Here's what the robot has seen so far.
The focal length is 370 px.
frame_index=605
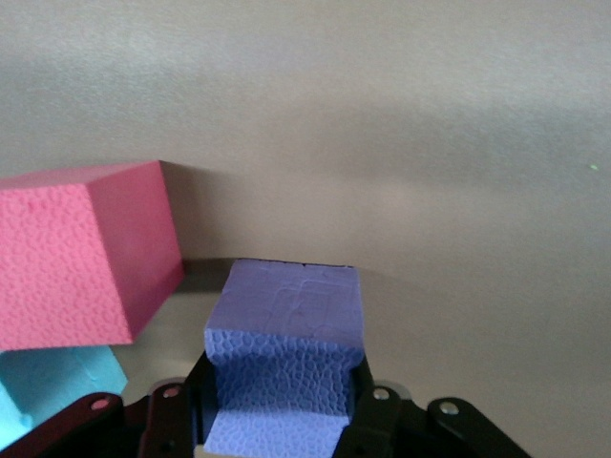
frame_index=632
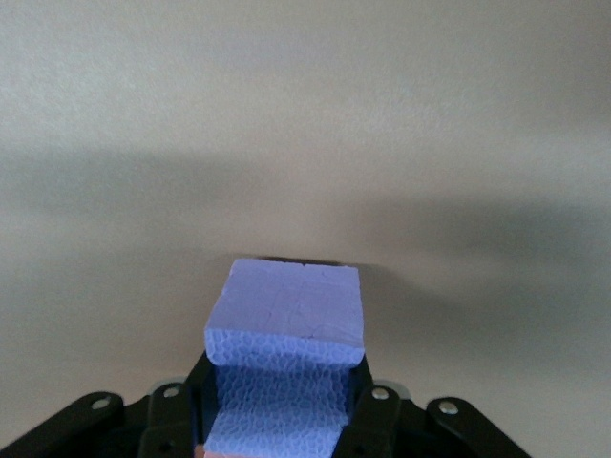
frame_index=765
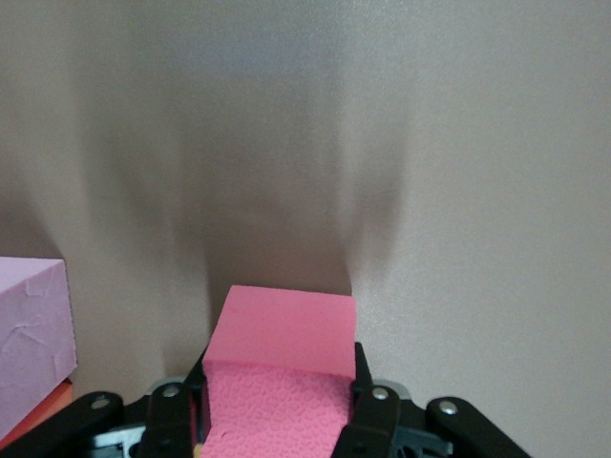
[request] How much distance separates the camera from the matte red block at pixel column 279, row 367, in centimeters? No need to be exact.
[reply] 13 cm
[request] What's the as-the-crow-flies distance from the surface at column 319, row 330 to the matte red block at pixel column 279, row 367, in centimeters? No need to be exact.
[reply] 3 cm
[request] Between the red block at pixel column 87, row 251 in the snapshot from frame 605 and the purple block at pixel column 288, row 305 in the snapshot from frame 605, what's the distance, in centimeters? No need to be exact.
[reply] 7 cm
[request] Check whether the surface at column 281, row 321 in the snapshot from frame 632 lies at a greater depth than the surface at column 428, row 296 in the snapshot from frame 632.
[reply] nope
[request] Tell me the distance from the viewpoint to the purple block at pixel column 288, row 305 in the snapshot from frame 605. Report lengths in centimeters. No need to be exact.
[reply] 14 cm
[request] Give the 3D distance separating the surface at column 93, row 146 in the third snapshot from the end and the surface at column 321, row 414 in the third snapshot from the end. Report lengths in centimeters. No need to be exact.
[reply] 15 cm
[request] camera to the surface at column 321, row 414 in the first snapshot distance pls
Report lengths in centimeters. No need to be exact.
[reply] 13 cm
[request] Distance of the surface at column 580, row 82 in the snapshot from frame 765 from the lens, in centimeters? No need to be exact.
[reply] 15 cm
